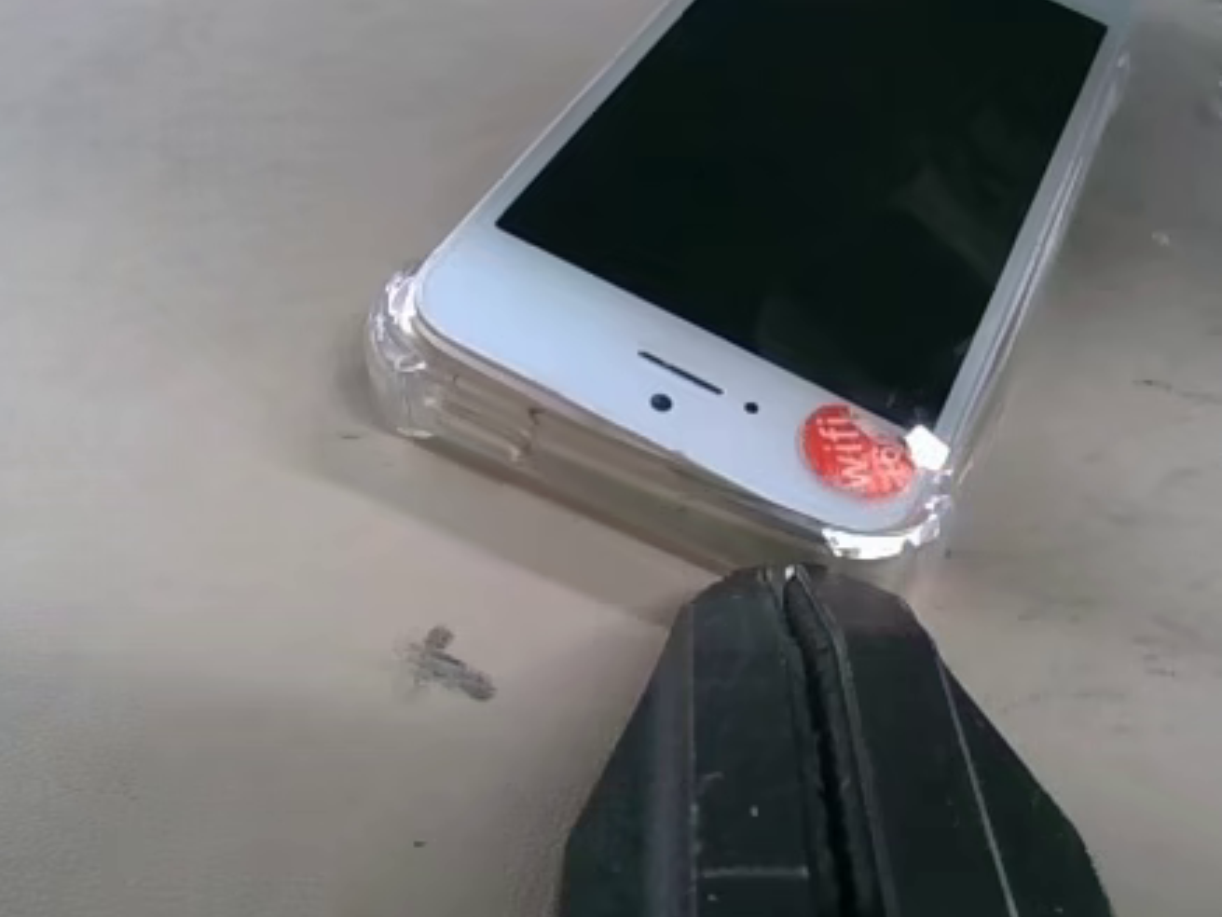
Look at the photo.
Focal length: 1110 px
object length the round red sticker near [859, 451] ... 12 mm
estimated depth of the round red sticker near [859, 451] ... 107 mm
